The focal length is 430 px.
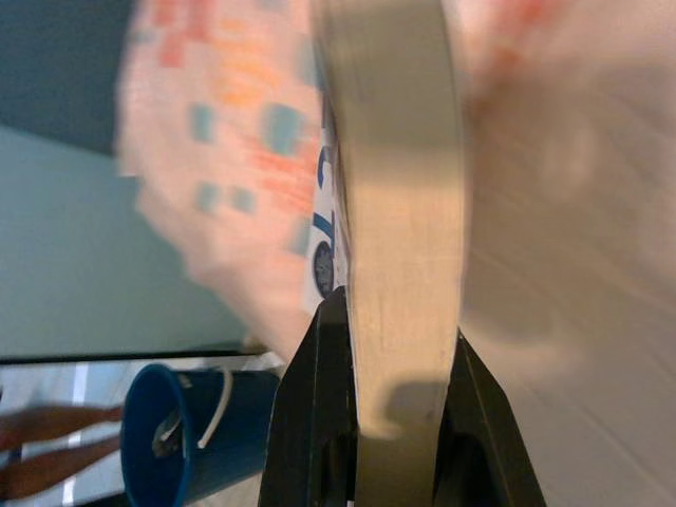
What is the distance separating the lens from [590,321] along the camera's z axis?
208mm

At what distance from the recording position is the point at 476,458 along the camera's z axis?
2.49 inches

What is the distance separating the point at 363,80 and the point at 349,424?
4.9 centimetres

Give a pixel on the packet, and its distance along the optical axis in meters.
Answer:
(396,212), 0.059 meters

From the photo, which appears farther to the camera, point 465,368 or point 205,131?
point 205,131

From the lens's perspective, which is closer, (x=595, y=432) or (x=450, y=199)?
(x=450, y=199)

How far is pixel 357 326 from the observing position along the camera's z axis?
6.2 cm

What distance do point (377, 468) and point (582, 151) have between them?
0.723ft

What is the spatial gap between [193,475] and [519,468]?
92.2 cm

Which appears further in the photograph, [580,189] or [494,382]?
[580,189]

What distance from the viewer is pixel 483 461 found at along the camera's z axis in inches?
2.42

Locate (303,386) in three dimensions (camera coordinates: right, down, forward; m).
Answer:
(-0.005, 0.022, 0.068)

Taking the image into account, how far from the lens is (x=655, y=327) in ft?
0.628

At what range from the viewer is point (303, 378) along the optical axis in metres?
0.070

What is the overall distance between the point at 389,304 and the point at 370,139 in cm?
2.3

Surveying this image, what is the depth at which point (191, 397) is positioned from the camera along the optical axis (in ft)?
2.900

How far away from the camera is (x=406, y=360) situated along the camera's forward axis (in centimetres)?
6.2

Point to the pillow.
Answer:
(221,158)

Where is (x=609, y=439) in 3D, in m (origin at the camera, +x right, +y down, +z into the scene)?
(0.123, 0.087, 0.190)
